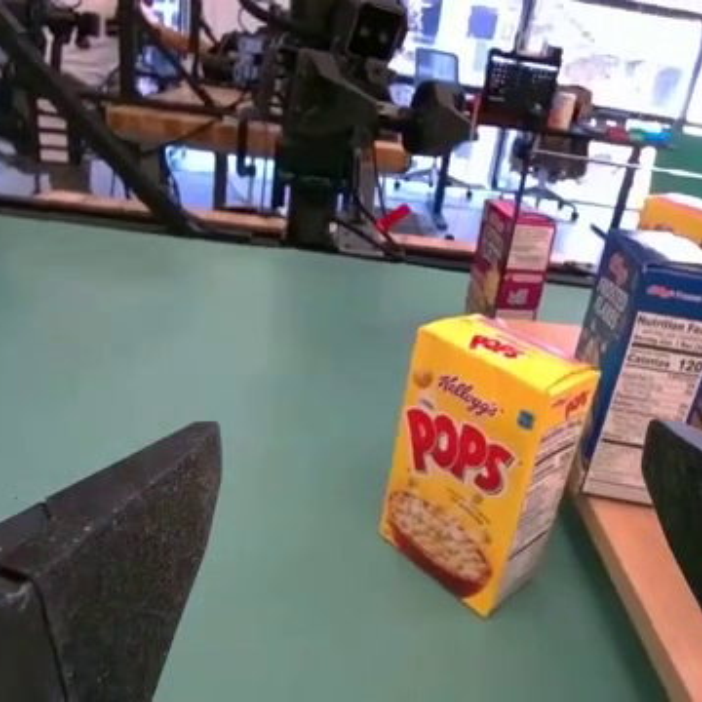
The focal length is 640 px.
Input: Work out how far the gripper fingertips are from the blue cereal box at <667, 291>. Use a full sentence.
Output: Distance from the claw tips to the blue cereal box at <667, 291> is estimated at 0.203 m.
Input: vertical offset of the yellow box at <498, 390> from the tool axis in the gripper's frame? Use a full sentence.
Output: The TCP, moving up or down in gripper coordinates to center on the yellow box at <498, 390>, needs to go 0.054 m down.
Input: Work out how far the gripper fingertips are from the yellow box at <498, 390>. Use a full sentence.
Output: Distance from the claw tips to the yellow box at <498, 390> is estimated at 0.164 m.
